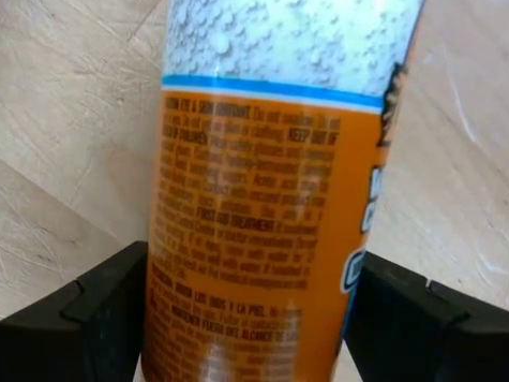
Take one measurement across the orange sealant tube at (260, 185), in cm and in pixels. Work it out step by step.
True span ≈ 4.3 cm
Edge pixels: (156, 178), (378, 195)
Apparent span = √((378 - 156)² + (195 - 178)²) = 223 px
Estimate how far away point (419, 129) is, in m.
0.087
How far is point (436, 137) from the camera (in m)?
0.089
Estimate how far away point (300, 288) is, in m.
0.064
